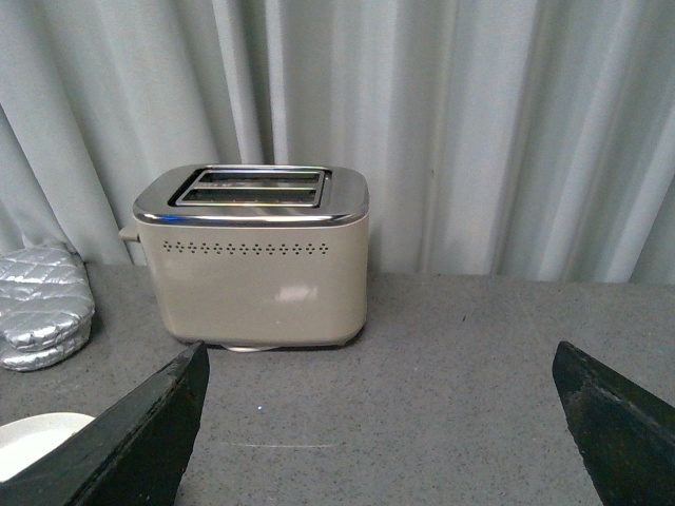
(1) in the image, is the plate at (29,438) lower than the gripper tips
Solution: yes
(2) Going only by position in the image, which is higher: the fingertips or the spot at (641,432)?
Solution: the fingertips
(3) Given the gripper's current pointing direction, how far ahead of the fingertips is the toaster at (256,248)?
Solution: approximately 295 mm
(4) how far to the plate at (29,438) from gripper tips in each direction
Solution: left 301 mm, down 274 mm, forward 178 mm
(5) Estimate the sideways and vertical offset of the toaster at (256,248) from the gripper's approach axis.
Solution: left 91 mm, down 133 mm
